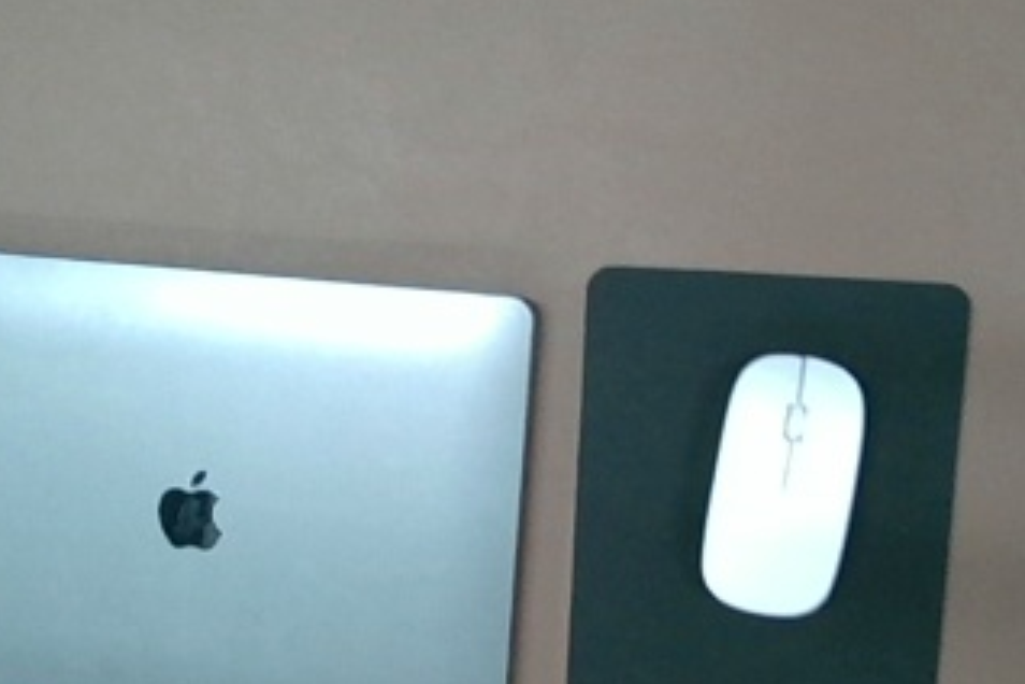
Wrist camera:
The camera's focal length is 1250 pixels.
Operator: I'm trying to figure out which is smaller in real life, the mouse located at (784, 482) or the silver laptop located at (198, 498). Which is it?
Robot: The mouse
Operator: Compared to the silver laptop located at (198, 498), does the mouse located at (784, 482) lie to the left or the right in this wrist-camera image?
Robot: Right
